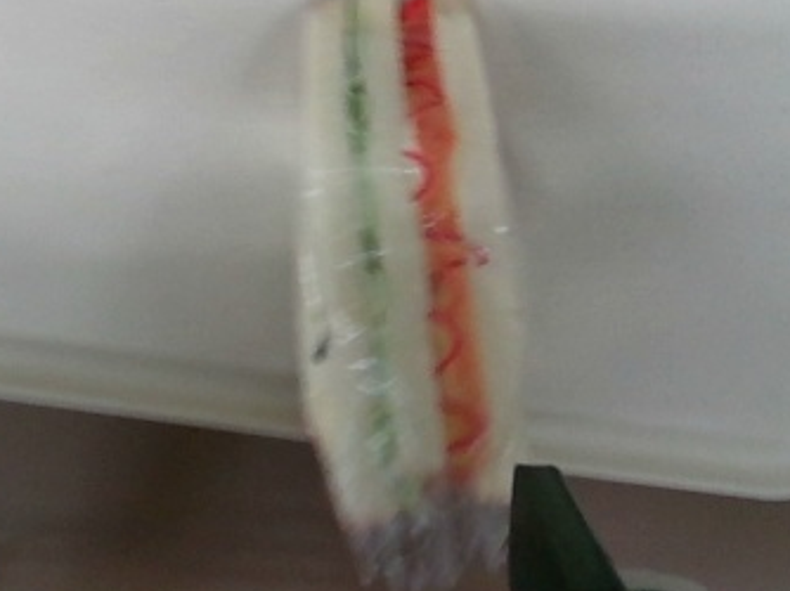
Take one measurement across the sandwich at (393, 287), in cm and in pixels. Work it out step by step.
Real size ≈ 5.5 cm
Opposite edges: (296, 287), (519, 287)
Apparent size = 519 − 296 = 223 px
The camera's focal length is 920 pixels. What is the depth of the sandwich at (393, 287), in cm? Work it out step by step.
Distance = focal length × real size / apparent size = 920 × 5.5 / 223 = 22.7 cm
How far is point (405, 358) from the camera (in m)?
0.211
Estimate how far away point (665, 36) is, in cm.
28.3
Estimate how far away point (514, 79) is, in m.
0.288
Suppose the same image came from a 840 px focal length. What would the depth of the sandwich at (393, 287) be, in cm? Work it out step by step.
Distance = focal length × real size / apparent size = 840 × 5.5 / 223 = 20.7 cm
